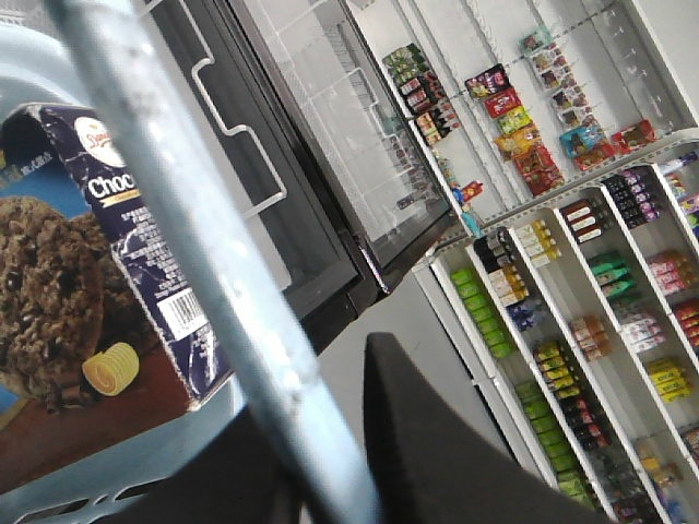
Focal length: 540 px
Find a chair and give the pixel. I can't tell, because I don't see any chair.
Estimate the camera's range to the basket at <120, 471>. 28 centimetres
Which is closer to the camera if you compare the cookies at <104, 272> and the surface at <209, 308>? The surface at <209, 308>
